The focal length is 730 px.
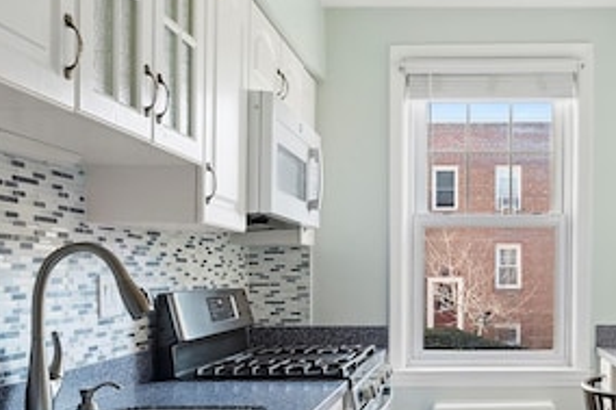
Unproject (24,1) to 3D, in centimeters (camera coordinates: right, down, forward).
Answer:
(-41, -30, 124)

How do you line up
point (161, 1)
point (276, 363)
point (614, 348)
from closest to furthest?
point (161, 1) → point (276, 363) → point (614, 348)

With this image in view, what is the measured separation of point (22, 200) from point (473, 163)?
7.23 feet

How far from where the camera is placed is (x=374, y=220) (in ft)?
11.3

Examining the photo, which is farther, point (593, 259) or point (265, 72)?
point (593, 259)

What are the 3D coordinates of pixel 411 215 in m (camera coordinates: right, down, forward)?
(0.50, 0.05, 3.49)

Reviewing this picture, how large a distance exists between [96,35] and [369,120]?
211cm

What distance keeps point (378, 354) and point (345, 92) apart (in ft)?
4.18

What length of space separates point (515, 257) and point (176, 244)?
5.25 ft

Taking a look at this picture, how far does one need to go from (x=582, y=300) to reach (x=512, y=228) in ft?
1.57

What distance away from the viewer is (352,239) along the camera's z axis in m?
3.46

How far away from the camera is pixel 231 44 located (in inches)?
90.2

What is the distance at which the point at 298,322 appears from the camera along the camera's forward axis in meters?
3.39

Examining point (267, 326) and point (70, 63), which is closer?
point (70, 63)

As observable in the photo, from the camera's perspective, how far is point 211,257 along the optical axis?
2.98 m

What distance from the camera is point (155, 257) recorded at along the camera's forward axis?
252 centimetres

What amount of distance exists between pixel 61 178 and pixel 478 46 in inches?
81.6

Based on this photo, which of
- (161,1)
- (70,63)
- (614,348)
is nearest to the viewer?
(70,63)

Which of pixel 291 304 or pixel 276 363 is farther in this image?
pixel 291 304

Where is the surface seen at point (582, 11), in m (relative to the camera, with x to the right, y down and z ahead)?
(1.27, -0.90, 3.28)

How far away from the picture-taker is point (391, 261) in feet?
11.1

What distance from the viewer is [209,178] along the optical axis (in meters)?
2.07

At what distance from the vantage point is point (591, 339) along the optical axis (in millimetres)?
3163
